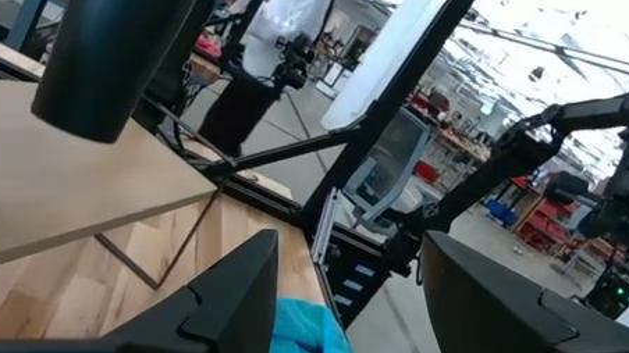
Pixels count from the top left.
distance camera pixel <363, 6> approximately 512 cm
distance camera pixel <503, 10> approximately 462 cm
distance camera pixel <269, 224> approximately 84 cm
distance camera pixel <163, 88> approximately 75 cm
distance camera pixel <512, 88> approximately 472 cm
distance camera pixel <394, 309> approximately 281 cm
